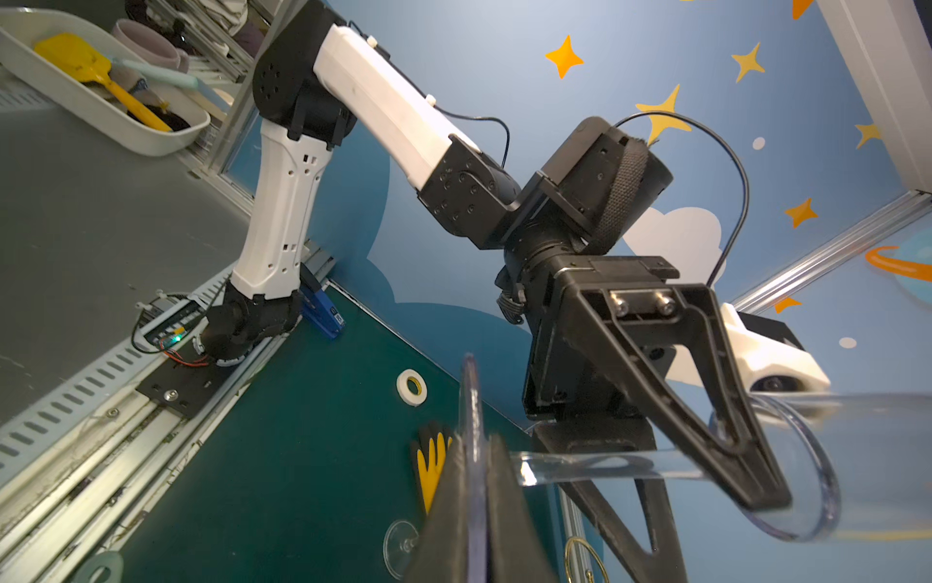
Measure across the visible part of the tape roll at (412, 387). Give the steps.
Physical span ~ 7.9 cm
Opposite edges: (400, 373), (422, 403)
Apparent span = sqrt((422 - 400)**2 + (403 - 373)**2) = 37 px
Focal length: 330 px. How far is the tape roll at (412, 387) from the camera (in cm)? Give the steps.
Depth = focal length * physical span / apparent span = 330 * 7.9 / 37 = 70.5 cm
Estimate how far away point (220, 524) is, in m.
0.382
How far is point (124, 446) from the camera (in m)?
0.365
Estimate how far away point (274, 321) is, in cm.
45.3
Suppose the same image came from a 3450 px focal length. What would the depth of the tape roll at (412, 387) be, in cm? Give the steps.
Depth = focal length * physical span / apparent span = 3450 * 7.9 / 37 = 736.6 cm
